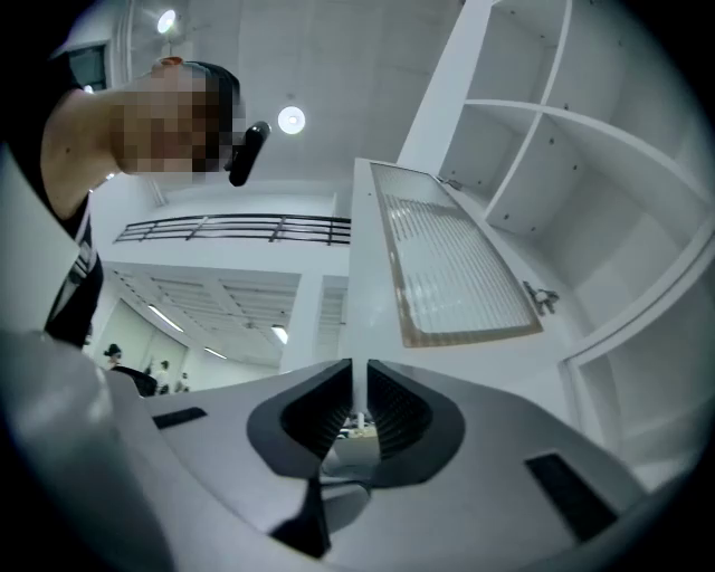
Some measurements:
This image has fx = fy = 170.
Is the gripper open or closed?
It is nearly closed, with only a narrow gap between the fingertips.
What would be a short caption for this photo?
Gripper beside an open white cabinet
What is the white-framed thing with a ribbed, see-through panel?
A cabinet door
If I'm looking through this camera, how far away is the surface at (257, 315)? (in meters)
2.89 meters.
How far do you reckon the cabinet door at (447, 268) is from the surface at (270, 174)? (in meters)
4.28 meters.
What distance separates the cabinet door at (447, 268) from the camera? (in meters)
0.19 meters.
